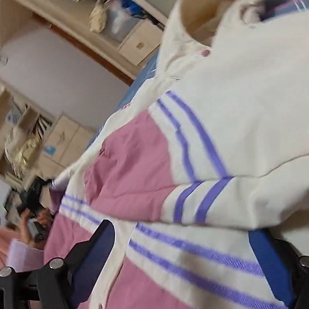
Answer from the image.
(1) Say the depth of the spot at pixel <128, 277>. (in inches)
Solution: 7.1 in.
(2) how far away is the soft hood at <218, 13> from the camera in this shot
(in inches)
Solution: 13.5 in.
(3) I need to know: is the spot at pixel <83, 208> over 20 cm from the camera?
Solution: Yes.
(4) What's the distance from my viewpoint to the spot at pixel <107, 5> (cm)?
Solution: 106.1 cm.
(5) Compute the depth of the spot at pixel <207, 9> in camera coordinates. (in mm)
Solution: 350 mm.
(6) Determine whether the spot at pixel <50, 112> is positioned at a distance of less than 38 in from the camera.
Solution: No.
